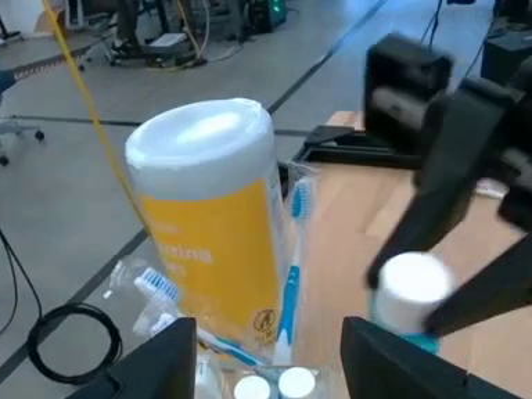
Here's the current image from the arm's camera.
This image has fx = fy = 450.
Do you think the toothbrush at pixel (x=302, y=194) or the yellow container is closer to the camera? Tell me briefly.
Should be the yellow container.

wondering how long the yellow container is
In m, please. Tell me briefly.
around 0.181 m

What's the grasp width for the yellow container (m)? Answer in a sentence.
It measures about 0.098 m.

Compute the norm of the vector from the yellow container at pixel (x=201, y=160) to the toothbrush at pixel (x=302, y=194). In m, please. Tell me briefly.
Close to 0.086 m.

